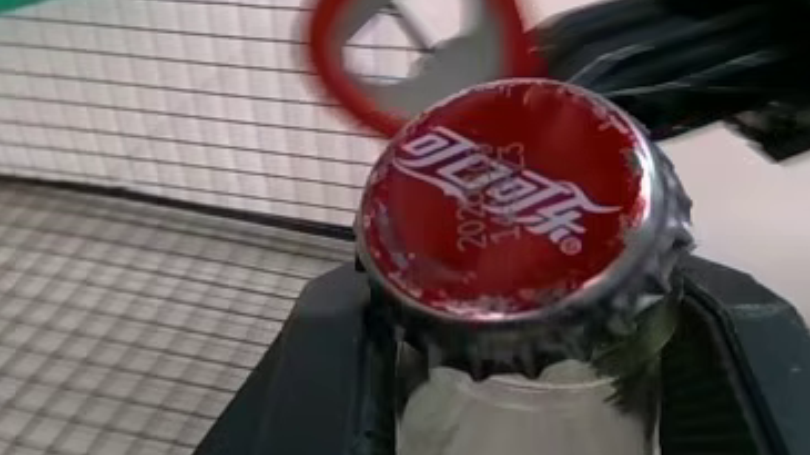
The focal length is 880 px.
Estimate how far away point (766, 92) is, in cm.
18.6
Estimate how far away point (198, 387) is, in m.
0.288
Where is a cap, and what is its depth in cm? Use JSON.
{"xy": [522, 216], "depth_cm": 8.3}
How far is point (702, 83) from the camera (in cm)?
18.2
